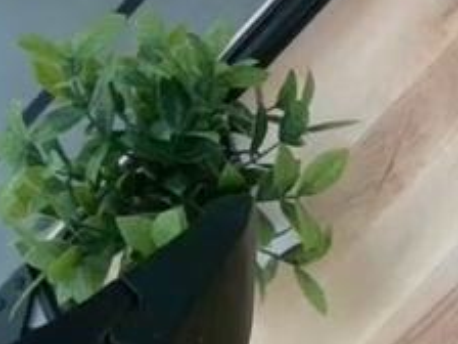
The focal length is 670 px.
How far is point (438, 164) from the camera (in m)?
0.36
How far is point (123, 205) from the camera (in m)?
0.31
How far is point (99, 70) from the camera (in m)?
0.30
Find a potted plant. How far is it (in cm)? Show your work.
Position in the image: (148, 156)
Edge pixels: (3, 163), (344, 163)
Size in pixels = 344 − 3 = 341 px
Actual size ≈ 15.5 cm
Distance = focal length × actual size / size in pixels = 670 × 15.5 / 341 = 30.5 cm
